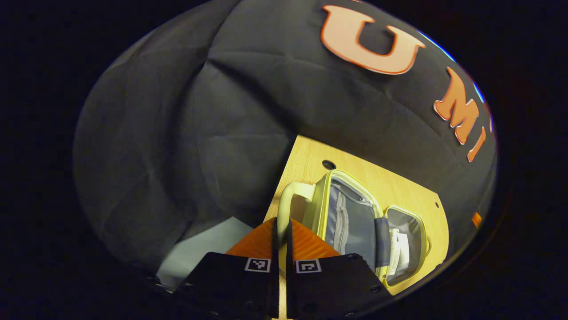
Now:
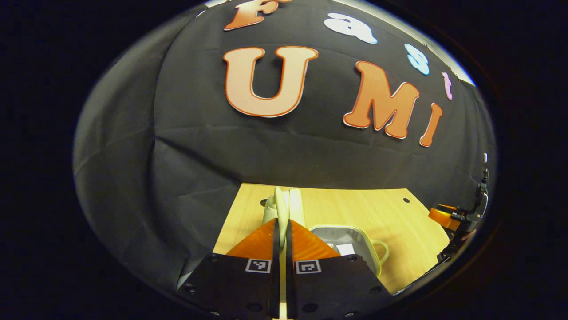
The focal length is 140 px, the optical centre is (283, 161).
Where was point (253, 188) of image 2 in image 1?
[311, 144]
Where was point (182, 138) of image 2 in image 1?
[244, 62]
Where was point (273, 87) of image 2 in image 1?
[382, 47]
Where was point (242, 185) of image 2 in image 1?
[298, 137]
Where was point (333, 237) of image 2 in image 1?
[396, 222]
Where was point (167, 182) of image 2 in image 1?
[201, 116]
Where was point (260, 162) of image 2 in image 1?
[339, 115]
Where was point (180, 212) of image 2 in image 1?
[206, 159]
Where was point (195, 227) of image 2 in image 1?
[219, 181]
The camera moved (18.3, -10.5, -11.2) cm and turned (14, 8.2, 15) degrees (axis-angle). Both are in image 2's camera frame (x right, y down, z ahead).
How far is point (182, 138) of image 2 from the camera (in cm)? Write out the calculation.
Same point in image 1: (244, 62)
Lens distortion: too large to triangulate
Depth by eye ~ 47.6 cm
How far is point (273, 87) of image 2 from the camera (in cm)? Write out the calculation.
Same point in image 1: (382, 47)
Lens distortion: too large to triangulate
Depth by eye ~ 39.9 cm
